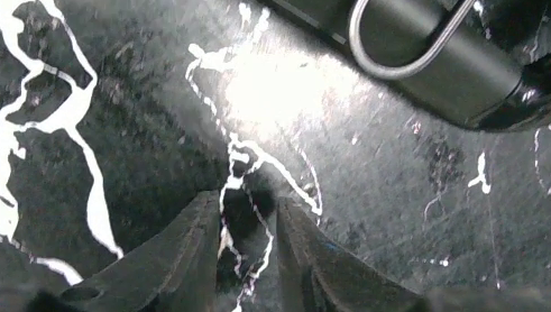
### How far away from the viewer does the point at <513, 110> sit?
about 0.145 meters

### At what distance from the camera does the point at <80, 232> appear?
about 0.142 meters

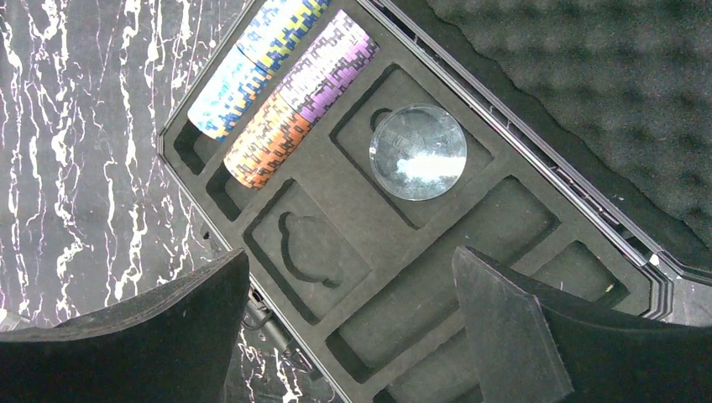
### How far away from the viewer does the point at <578, 255> sit?
about 0.222 meters

### At what distance from the camera does the point at <113, 48> appear?
about 0.400 meters

